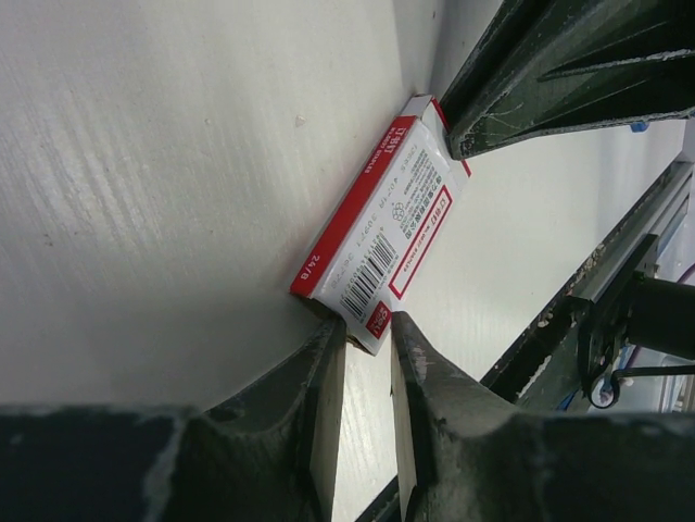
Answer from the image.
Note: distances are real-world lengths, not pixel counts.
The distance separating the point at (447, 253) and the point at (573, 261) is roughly 16.6 cm.
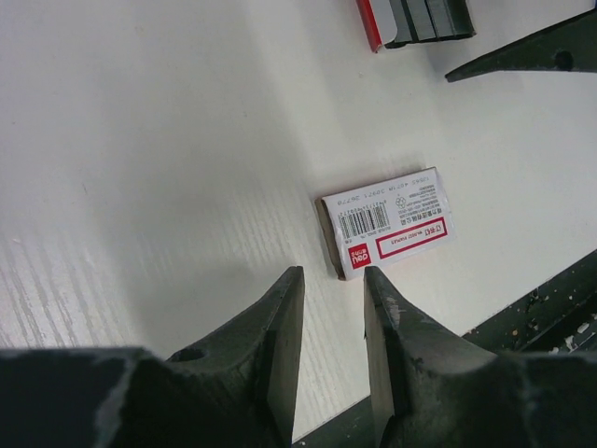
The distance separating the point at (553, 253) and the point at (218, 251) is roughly 21.4 cm.
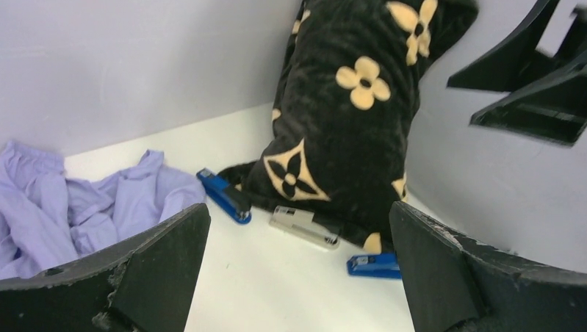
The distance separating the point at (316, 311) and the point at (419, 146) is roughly 53.1 cm.
